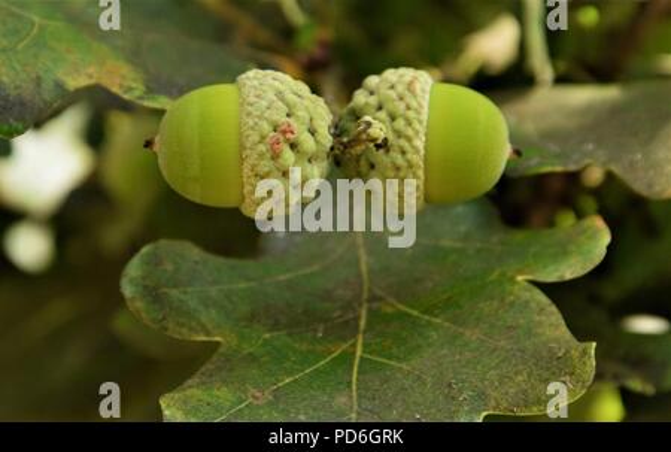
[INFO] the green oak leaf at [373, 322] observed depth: 24.2 centimeters
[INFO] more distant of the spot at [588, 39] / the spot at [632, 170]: the spot at [588, 39]
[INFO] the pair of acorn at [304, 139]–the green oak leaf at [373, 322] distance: 2.7 centimeters
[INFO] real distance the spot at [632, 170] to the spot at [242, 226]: 7.4 centimeters
